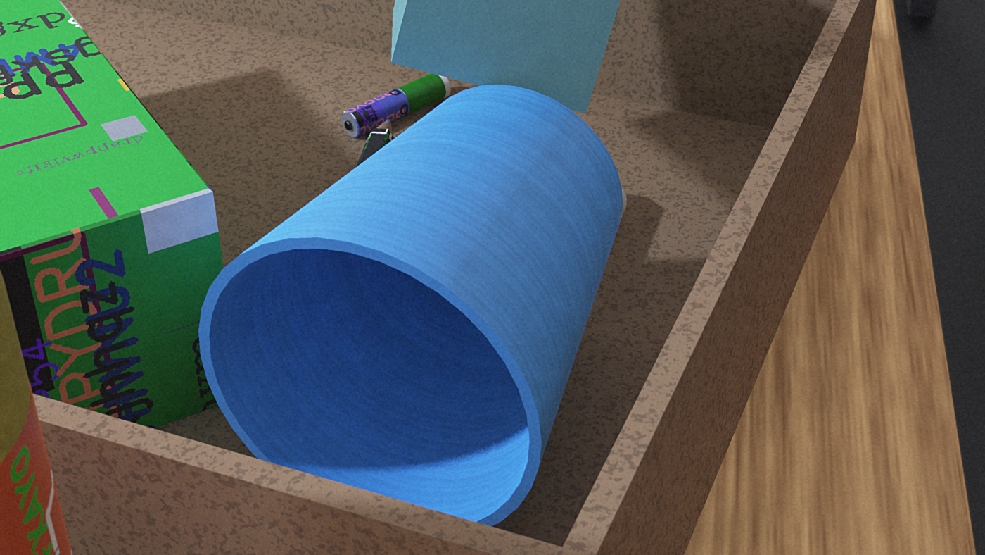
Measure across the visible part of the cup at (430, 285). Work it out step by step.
True size ≈ 8.4 cm
Opposite edges: (269, 232), (582, 336)
Size in pixels = √((582 − 269)² + (336 − 232)²) = 330 px
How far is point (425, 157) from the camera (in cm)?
38.7
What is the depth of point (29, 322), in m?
0.392
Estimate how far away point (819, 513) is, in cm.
40.7
